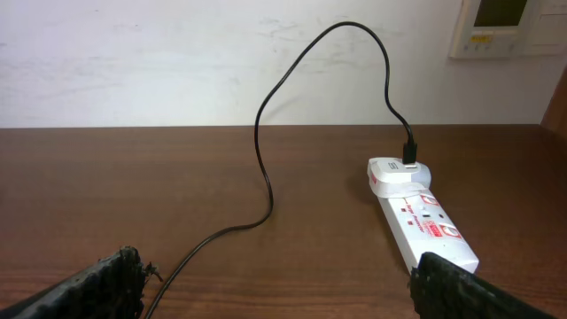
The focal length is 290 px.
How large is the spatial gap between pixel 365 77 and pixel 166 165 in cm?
41.3

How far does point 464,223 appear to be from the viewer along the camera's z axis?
35.3 cm

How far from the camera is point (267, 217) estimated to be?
0.365 meters

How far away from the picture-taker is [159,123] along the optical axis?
2.051 feet

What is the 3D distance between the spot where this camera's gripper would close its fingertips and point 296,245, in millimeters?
239

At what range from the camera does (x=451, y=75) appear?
576mm

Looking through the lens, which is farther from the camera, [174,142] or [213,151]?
[174,142]

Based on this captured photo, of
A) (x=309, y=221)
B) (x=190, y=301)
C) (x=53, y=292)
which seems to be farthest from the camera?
(x=309, y=221)

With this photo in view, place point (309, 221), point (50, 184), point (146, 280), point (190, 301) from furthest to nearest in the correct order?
point (50, 184) > point (309, 221) > point (146, 280) > point (190, 301)

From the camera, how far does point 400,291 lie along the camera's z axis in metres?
0.273

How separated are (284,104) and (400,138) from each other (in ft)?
0.797

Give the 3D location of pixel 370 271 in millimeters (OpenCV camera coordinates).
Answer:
(92, 115, 292)

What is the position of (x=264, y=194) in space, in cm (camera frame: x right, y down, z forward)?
(-2.3, 5.1, 40.9)

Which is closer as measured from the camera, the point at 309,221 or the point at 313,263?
the point at 313,263

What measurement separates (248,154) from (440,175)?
0.316 m

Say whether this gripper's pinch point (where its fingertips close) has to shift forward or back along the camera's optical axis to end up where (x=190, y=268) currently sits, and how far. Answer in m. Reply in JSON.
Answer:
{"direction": "forward", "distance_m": 0.203}

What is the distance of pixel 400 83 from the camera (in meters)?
0.583

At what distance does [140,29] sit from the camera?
534 millimetres

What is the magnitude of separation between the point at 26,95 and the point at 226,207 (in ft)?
1.769

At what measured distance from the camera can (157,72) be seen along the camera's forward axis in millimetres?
571

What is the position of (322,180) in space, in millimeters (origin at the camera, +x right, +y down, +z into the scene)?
(64, 33, 438)

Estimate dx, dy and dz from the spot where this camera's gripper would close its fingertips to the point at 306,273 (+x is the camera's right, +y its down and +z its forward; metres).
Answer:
(0.026, 0.082, 0.197)

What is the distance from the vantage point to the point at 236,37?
0.542 metres

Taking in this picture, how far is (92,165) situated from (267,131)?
1.056 feet

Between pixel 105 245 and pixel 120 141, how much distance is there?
0.295 meters

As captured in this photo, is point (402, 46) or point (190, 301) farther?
point (402, 46)

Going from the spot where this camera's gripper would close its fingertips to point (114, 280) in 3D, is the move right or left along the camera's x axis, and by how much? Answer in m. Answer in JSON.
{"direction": "left", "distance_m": 0.046}
